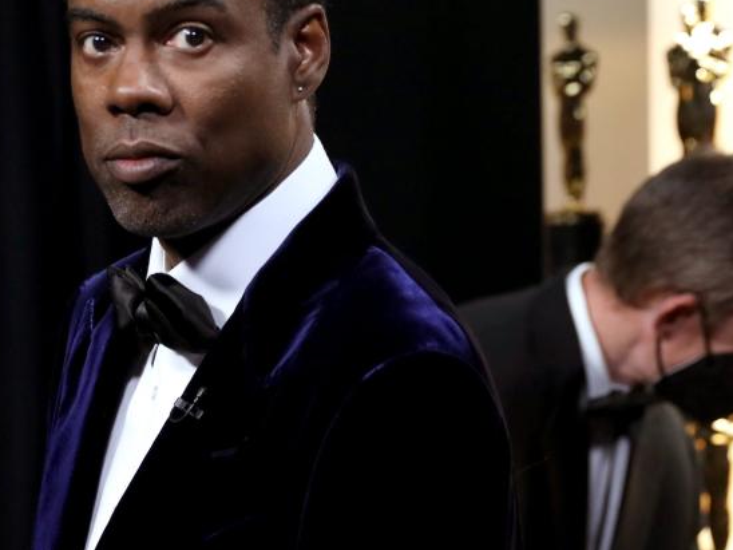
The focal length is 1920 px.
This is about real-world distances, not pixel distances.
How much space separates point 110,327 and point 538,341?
1.23m

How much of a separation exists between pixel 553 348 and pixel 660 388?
0.54 ft

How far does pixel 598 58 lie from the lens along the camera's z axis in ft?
9.32

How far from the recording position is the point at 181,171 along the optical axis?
1.23 m

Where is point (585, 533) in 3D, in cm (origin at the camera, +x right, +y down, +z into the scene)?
(29, 34, 256)

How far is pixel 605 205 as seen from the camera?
2.87m

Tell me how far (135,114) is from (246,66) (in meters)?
0.08

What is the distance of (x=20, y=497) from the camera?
8.54 feet

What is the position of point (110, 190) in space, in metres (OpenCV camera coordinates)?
(-0.17, -0.05, 1.24)

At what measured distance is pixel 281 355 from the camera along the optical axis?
122 centimetres

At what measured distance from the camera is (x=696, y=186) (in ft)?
8.24

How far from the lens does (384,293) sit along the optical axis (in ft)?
3.98

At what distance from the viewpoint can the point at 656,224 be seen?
2.51m

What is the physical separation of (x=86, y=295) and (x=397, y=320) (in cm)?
39

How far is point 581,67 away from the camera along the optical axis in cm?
280

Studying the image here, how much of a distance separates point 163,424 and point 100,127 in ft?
0.64

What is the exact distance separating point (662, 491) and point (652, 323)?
10.7 inches

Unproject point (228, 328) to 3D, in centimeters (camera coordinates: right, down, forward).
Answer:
(-9, 3, 124)
